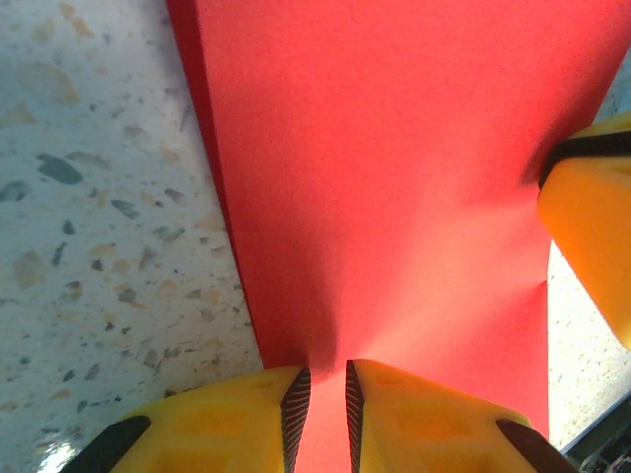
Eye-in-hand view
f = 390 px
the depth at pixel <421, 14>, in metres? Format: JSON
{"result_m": 0.067}
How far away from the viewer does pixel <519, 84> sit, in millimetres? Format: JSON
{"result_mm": 87}
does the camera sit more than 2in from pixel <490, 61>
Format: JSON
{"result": true}
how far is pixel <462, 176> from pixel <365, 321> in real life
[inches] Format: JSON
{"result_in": 1.6}
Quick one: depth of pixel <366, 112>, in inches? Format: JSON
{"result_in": 2.8}
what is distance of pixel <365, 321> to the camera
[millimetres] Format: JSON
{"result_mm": 93}
